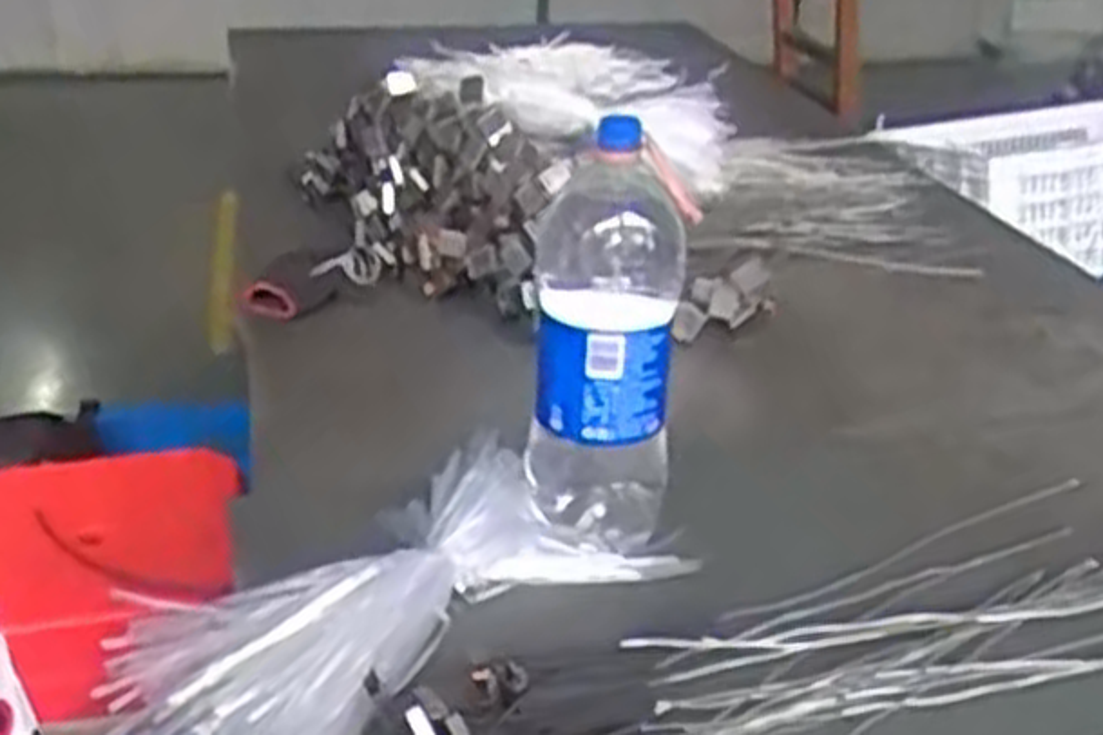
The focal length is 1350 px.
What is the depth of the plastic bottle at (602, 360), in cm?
98.2
